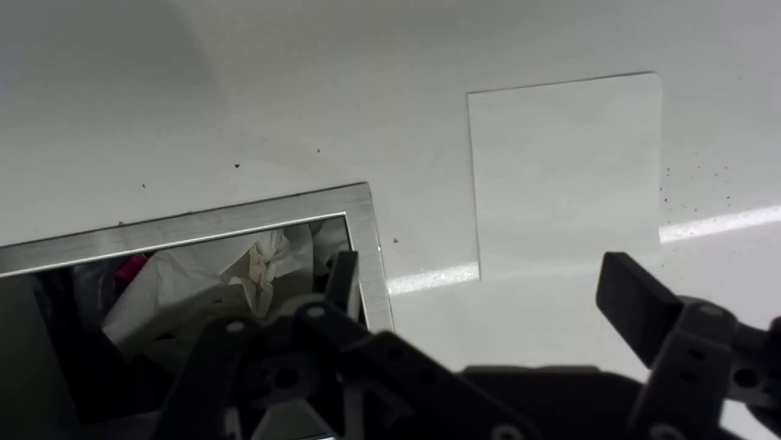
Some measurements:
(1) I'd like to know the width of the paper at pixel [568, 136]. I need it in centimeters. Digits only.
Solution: 12
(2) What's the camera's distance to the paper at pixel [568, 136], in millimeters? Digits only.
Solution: 278
